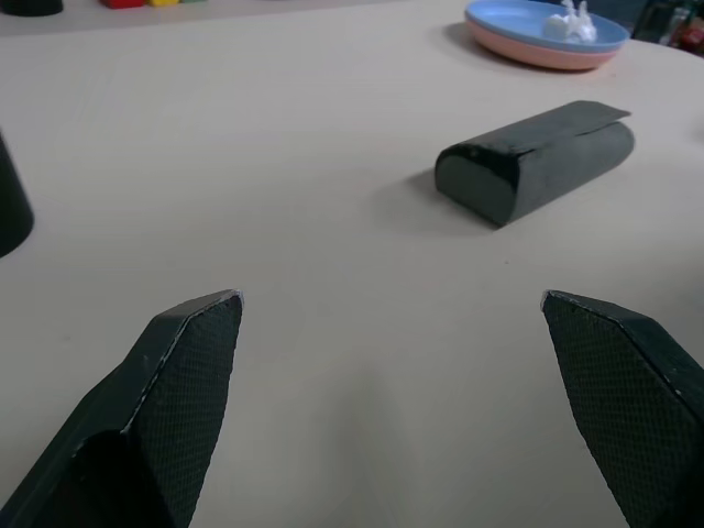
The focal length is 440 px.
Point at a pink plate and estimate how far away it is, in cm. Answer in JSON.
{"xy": [546, 57], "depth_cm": 47.6}
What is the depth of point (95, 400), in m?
0.060
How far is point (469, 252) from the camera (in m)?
0.233
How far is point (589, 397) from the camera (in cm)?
8.2
